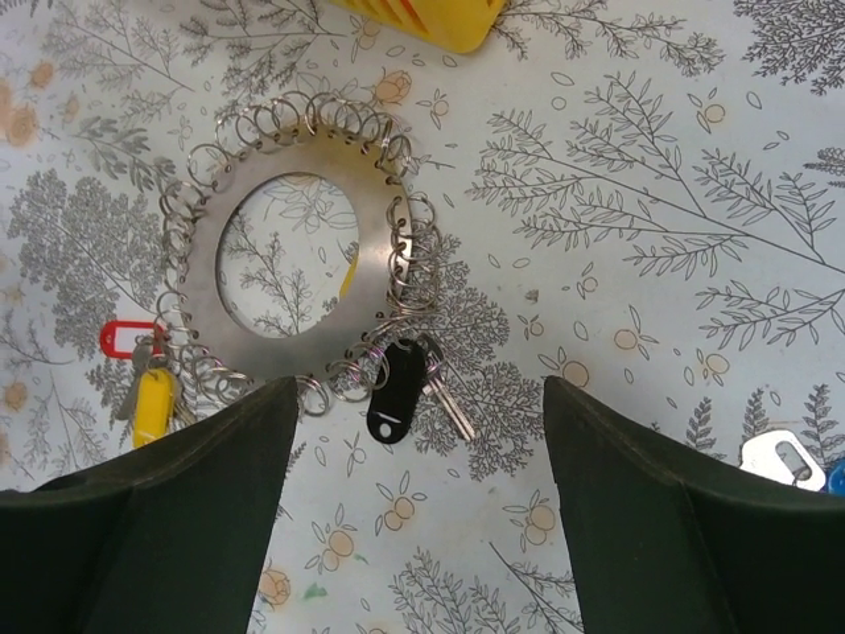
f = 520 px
**Question:** Moving the black-tagged key at [391, 403] only sideways to close the gap with the yellow-tagged key at [156, 390], does it go left or right?
a) right
b) left
**Answer:** b) left

**Question:** Would cropping away the right half of this picture keep the yellow-tagged key at [156, 390] in view?
a) yes
b) no
**Answer:** a) yes

**Question:** A bar sliding in from the left side of the image would reach which one last, the black-tagged key at [391, 403] or the red-tagged key at [119, 336]?
a) the red-tagged key
b) the black-tagged key
**Answer:** b) the black-tagged key

